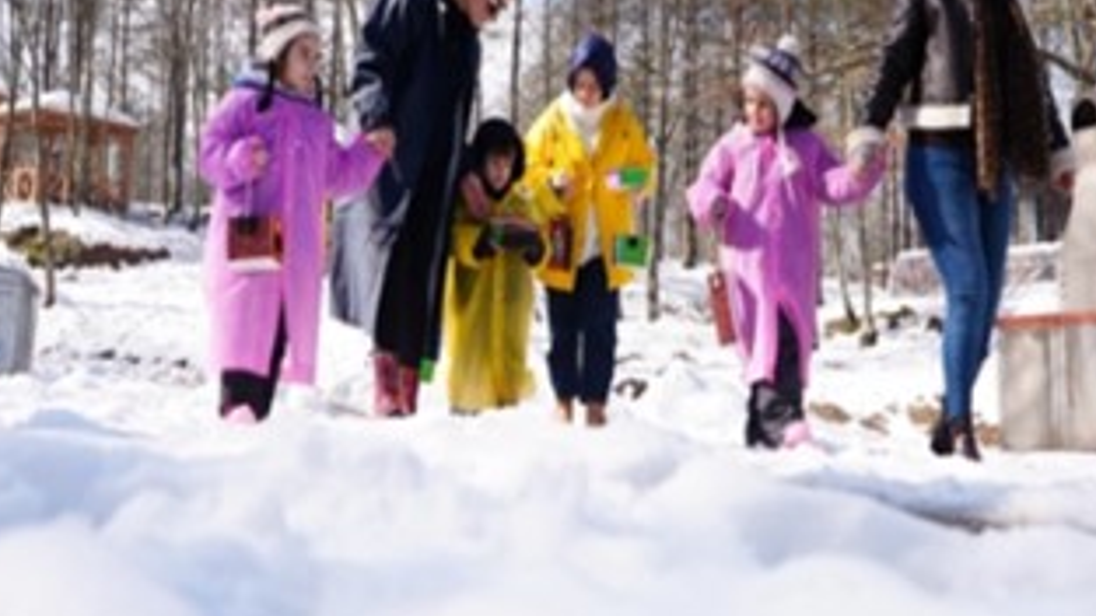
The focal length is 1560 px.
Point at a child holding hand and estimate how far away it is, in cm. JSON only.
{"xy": [775, 232], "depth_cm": 500.7}
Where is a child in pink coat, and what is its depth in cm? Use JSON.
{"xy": [285, 190], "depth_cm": 480.1}
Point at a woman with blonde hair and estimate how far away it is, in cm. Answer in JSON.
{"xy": [968, 124], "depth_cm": 423.3}
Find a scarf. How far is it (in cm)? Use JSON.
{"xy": [1003, 82], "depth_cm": 422.5}
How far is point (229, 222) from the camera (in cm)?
475.3
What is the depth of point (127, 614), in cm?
228.3
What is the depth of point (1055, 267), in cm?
441.5
